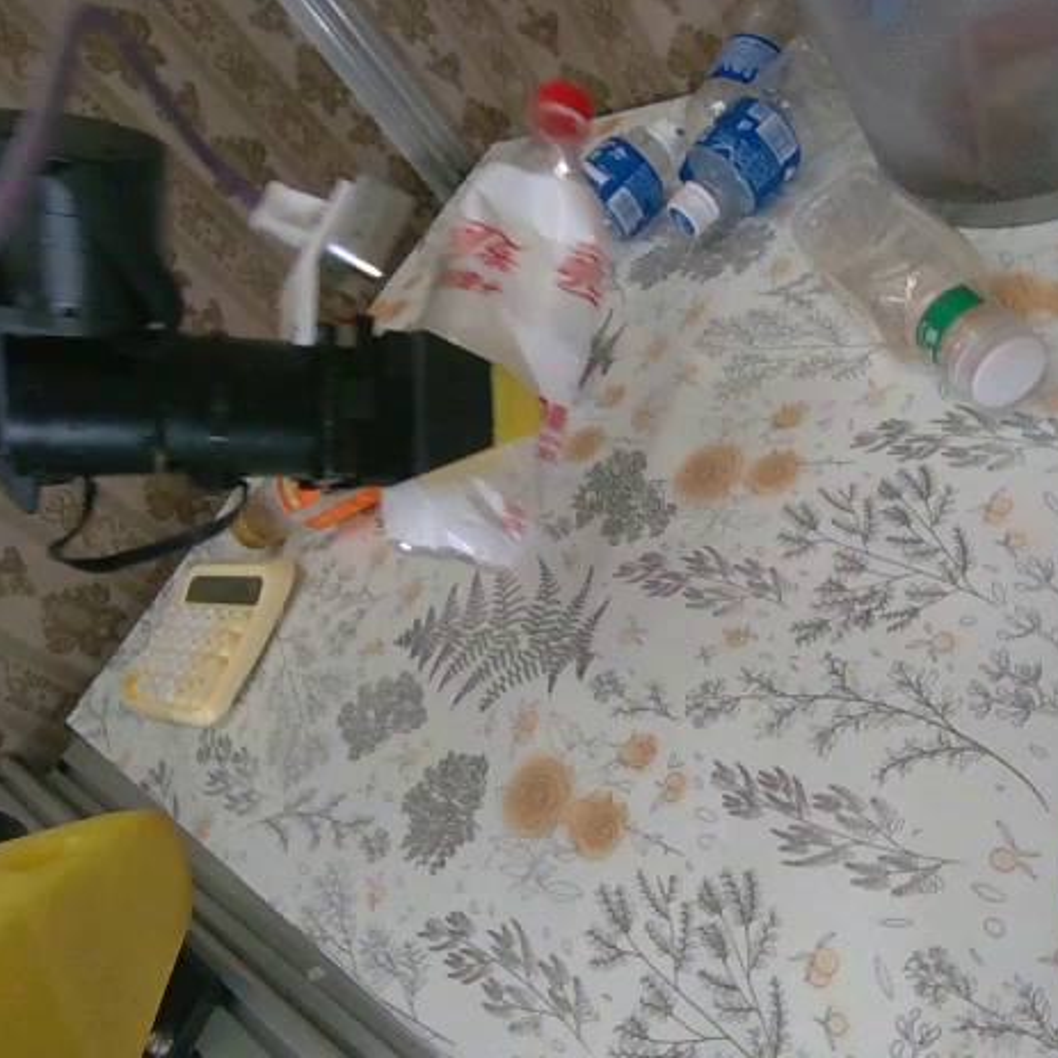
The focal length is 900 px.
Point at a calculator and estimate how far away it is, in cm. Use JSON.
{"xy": [188, 675], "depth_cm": 62.3}
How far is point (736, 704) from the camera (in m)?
0.40
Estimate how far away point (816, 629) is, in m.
0.40
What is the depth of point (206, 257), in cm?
83.7
